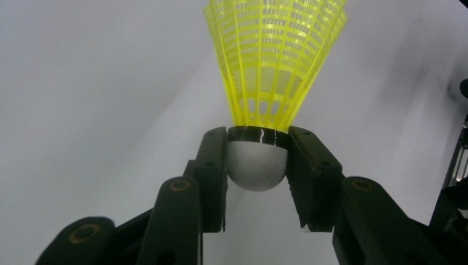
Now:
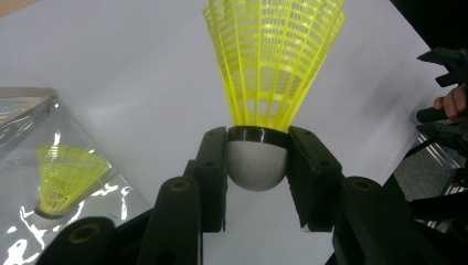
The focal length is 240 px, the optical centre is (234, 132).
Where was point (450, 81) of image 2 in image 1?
out of view
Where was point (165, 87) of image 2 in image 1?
[45, 131]
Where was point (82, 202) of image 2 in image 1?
out of view
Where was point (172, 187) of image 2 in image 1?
on the gripper
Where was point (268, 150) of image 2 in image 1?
moved
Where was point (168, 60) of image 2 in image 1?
[45, 80]
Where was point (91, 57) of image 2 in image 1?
out of view
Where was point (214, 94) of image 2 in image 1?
[142, 123]
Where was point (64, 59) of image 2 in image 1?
out of view
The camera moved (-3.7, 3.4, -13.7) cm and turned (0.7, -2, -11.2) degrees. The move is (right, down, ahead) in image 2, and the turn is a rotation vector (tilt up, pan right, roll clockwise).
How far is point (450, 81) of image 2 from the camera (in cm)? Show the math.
Match in image 1: out of view, so can't triangulate
Depth by eye ≈ 33.0 cm
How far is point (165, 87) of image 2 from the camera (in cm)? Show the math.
Match in image 1: (45, 131)
Lens distortion: small
Corrected for the turn = (45, 131) rotated by (-0.7, 2, 11.2) degrees = (62, 99)
Shift in x = 62 - 165 = -103 px
Pixels from centre = 62 - 234 = -172 px
Depth = (focal length × move right - pixels from centre × move ahead) / shift = (240 × (-3.7) - (-172) × (-13.7)) / (-103) = (-888 - 2356.4) / (-103) = -3244.4 / (-103) = 31.5 cm
